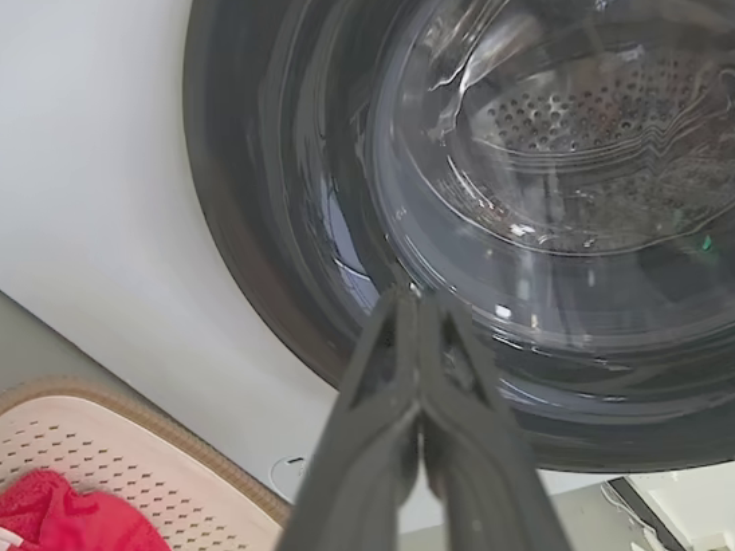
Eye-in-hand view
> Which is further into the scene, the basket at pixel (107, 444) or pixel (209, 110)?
The basket at pixel (107, 444)
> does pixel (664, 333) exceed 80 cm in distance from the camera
No
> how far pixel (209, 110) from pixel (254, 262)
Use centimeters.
10.0 cm
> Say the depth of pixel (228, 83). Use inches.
13.2 in
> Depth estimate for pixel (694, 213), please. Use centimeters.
38.6 cm
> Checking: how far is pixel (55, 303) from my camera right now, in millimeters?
494 mm
